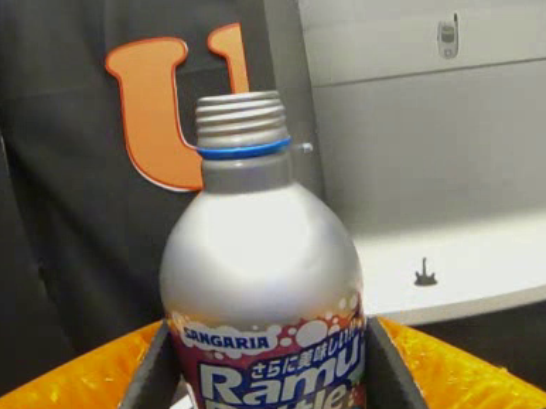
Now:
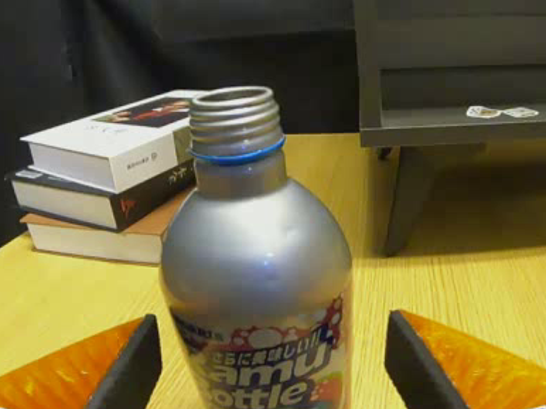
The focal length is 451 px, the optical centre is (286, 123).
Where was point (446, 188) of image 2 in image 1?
out of view
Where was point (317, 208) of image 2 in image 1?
moved
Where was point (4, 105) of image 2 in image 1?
out of view
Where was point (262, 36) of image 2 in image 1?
hidden
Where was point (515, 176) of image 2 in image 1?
out of view
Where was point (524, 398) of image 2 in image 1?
on the gripper
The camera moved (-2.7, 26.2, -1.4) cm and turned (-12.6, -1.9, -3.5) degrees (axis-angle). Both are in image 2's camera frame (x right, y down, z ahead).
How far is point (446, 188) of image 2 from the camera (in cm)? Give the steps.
Same point in image 1: out of view, so can't triangulate
Estimated depth: about 47.6 cm
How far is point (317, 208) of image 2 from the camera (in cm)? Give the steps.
Same point in image 1: it moved, so can't triangulate
Estimated depth: about 13.5 cm
